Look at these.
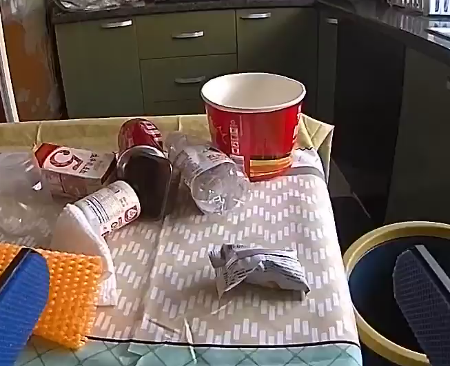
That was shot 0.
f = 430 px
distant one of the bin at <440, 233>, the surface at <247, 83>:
the surface at <247, 83>
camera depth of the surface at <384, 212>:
1395 mm
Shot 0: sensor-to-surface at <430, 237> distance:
507 mm
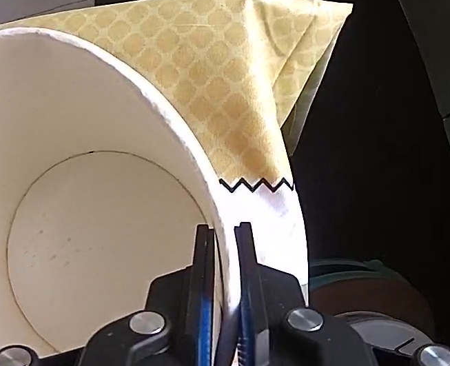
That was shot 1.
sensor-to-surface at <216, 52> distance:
193 mm
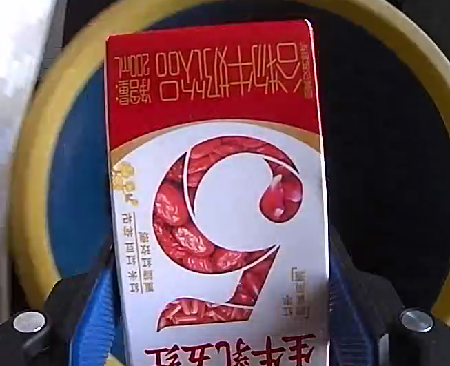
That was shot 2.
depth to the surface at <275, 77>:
97 mm
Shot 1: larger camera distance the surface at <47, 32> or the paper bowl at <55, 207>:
the paper bowl at <55, 207>
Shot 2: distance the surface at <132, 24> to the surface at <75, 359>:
167 mm
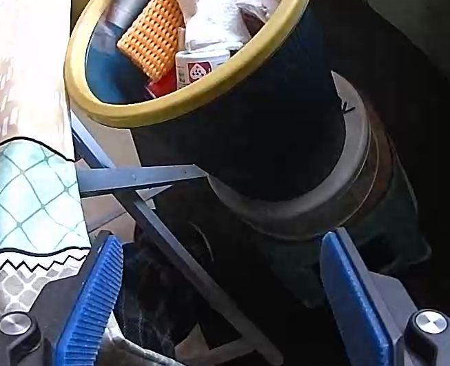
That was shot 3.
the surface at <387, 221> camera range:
578 mm
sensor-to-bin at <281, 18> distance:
253 mm
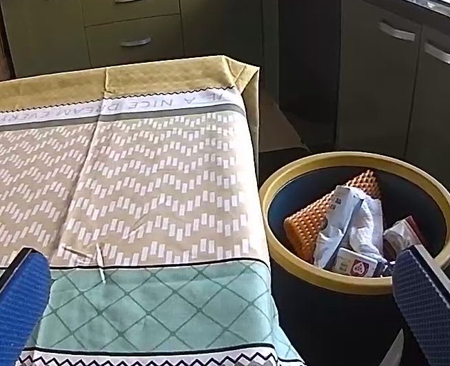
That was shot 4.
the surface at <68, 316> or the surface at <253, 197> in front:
the surface at <68, 316>
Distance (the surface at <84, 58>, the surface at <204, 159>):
1722 mm
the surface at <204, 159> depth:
470 mm
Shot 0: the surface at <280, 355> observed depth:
310 mm
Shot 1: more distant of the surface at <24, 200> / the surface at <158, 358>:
the surface at <24, 200>
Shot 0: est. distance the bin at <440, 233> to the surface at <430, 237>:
13 mm
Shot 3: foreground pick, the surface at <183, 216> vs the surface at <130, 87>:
the surface at <130, 87>
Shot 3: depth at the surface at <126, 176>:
569 mm
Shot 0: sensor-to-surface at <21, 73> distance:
1526 mm
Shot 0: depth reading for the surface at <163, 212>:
463 mm
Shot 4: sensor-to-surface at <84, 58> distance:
1948 mm
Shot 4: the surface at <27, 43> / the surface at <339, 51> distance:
1486 mm
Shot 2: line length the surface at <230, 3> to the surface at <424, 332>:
182 mm
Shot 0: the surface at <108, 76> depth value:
1974 mm
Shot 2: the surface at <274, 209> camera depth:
100 mm
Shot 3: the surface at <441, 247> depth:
726 mm
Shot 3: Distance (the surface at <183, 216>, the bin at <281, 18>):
818 mm
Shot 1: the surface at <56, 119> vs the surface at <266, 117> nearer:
the surface at <56, 119>
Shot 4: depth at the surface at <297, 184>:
529 mm
